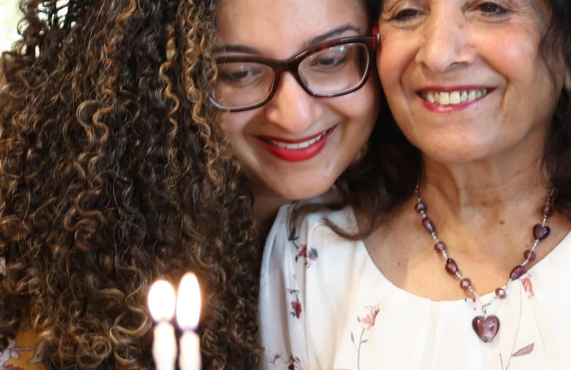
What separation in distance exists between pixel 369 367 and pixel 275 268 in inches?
10.5

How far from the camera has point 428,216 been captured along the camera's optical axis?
62.4 inches

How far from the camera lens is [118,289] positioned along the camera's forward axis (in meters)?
1.42

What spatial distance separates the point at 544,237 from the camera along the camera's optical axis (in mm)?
1487

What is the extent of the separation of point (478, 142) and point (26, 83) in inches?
29.8

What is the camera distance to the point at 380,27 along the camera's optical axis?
1.47 m

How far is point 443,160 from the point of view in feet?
4.66

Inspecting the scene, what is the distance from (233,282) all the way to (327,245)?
20 cm

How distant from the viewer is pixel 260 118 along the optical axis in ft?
4.91

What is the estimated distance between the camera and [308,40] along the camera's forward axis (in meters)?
1.43

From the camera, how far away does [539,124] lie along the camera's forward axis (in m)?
1.49

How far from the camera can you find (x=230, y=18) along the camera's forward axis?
1425 millimetres

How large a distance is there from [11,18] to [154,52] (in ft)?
3.17

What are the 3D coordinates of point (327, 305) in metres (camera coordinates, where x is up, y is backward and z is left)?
(-0.21, -1.59, -0.07)

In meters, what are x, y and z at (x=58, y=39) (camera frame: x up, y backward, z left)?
(0.24, -1.56, 0.38)

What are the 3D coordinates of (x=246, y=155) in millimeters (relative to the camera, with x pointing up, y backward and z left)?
(49, -1530, 65)

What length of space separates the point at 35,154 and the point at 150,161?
197 mm

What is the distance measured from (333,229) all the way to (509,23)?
48 centimetres
